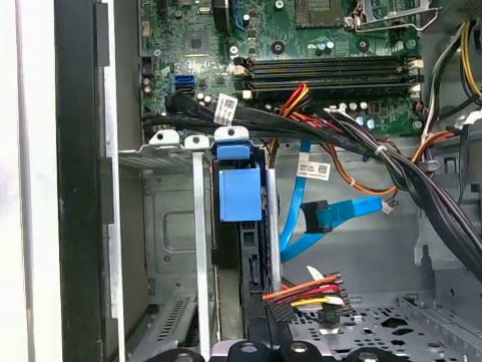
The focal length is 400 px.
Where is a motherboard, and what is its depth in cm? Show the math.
Position in the image: (256, 9)
Endpoints: (140, 29), (417, 29)
Apparent size = 417 - 140 = 277 px
Actual size ≈ 24.2 cm
Depth = focal length * actual size / apparent size = 400 * 24.2 / 277 = 34.9 cm
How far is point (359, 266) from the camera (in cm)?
35.6
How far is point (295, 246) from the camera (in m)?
0.254
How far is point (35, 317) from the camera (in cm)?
35.2
